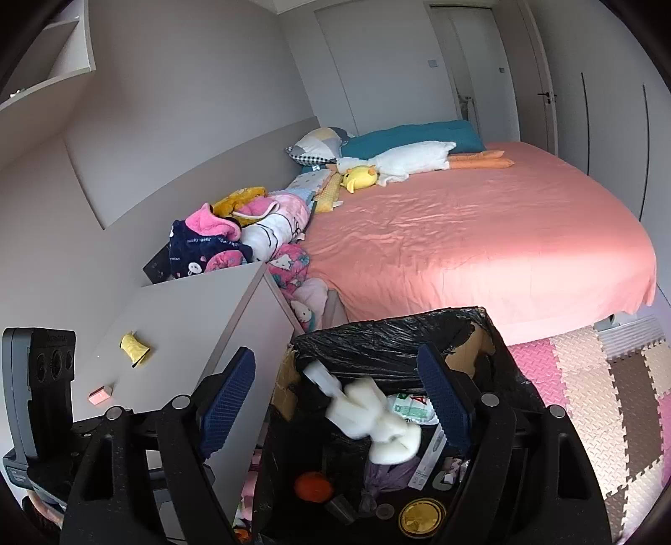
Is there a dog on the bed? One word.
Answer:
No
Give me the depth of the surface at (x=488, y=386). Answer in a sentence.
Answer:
The surface at (x=488, y=386) sits about 34.0 centimetres away.
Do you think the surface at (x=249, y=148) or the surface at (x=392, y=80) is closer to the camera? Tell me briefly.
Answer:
Closer: the surface at (x=249, y=148)
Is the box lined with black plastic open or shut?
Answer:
open
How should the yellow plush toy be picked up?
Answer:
gently, around its body
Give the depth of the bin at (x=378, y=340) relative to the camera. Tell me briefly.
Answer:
About 39.2 centimetres.
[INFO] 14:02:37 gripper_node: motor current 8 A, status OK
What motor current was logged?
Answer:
8 A
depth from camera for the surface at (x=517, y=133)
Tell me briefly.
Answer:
Maybe 254.7 centimetres.
